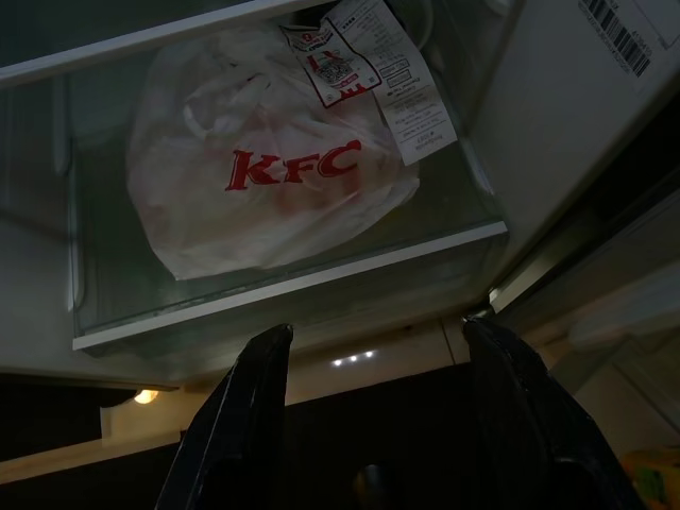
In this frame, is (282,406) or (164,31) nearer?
(282,406)

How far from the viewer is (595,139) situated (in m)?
0.24

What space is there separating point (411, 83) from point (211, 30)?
173 millimetres

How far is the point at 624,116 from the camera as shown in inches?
8.24

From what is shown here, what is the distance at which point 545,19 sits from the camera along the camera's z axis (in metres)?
0.25

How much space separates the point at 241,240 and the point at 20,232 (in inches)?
7.42

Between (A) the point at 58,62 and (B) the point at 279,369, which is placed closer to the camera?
(B) the point at 279,369

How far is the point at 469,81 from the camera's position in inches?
14.77

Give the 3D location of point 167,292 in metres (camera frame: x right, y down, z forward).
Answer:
(-0.160, 0.036, 0.405)

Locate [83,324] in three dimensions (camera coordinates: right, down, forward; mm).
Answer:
(-236, 65, 398)

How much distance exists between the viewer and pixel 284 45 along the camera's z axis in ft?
1.11

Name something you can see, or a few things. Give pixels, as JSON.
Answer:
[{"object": "glass shelf", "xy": [299, 285]}]

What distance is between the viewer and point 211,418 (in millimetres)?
75

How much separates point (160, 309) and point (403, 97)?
282mm

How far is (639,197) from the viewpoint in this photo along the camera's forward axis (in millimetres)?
225

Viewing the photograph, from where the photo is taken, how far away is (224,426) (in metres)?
0.07

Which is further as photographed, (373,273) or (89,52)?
(373,273)

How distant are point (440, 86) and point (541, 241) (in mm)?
181
